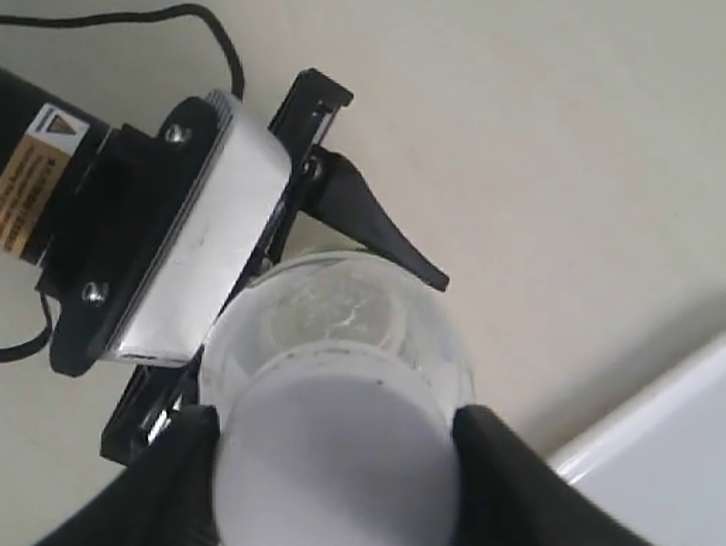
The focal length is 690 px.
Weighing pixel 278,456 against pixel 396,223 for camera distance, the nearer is pixel 278,456.
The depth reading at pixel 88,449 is 32.0 centimetres.
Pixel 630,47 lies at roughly 35.1 centimetres from the camera.
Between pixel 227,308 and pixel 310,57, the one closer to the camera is pixel 227,308.
